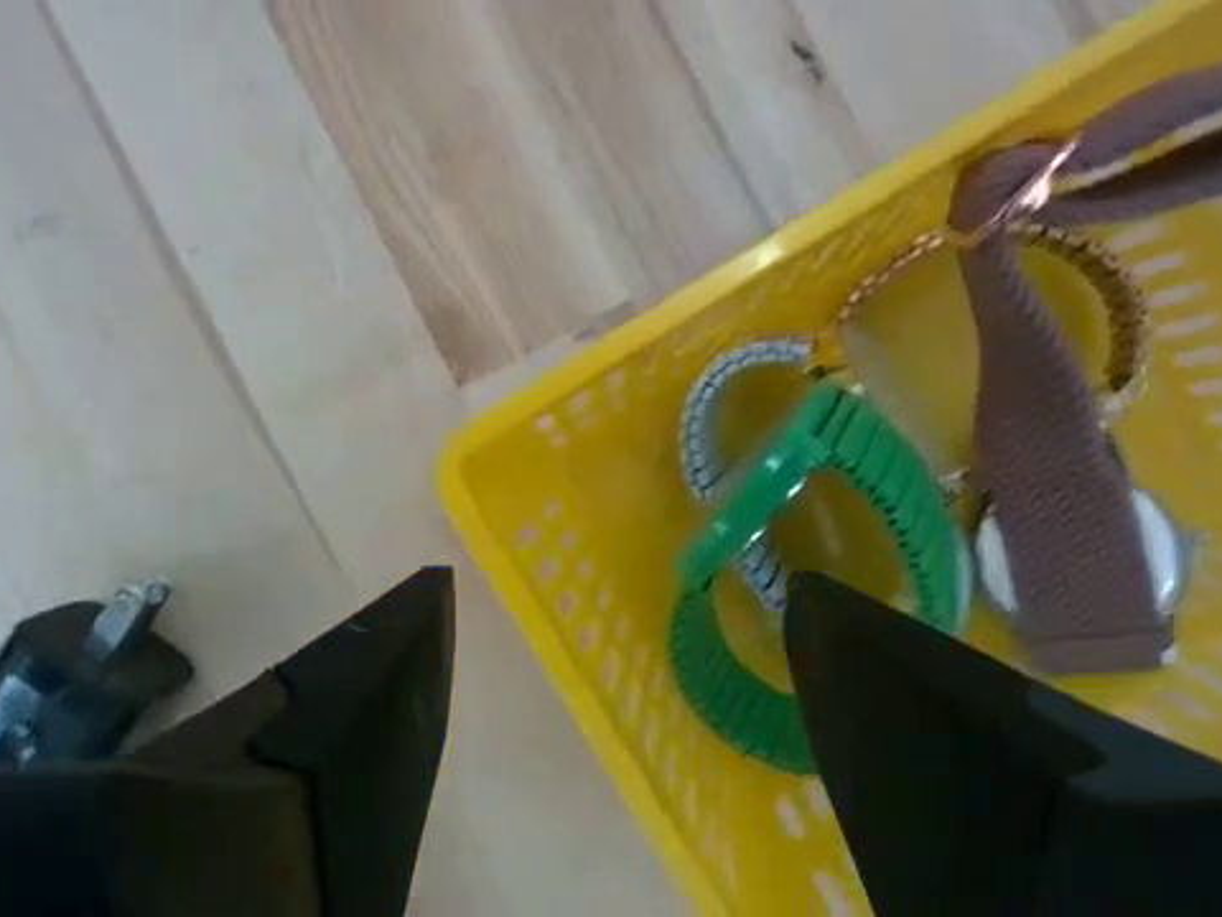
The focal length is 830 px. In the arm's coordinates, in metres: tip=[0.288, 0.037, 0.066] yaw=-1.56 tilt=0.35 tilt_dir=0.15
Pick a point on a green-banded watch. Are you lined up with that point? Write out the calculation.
Green-banded watch: at (838, 436)
Spot straight below the gripper: (609, 542)
Offset right in the image ≈ 0.033 m
Offset up in the image ≈ 0.023 m
Image right, in the arm's axes = (cos(yaw), sin(yaw)) = (cos(-1.56), sin(-1.56)) = (0.011, -1.000)
Image up, in the arm's axes = (-sin(yaw), cos(yaw)) = (1.000, 0.011)
Move = offset right * image right + offset up * image up = 0.033 * (0.011, -1.000) + 0.023 * (1.000, 0.011) = (0.023, -0.033) m
New position = tip + move = (0.288, 0.037) + (0.023, -0.033) = (0.311, 0.004) m
Distance to move = sqrt(0.023^2 + (-0.033)^2) = 0.040 m
Lined up (within 0.02 m)? 0.040 >= 0.02, so no
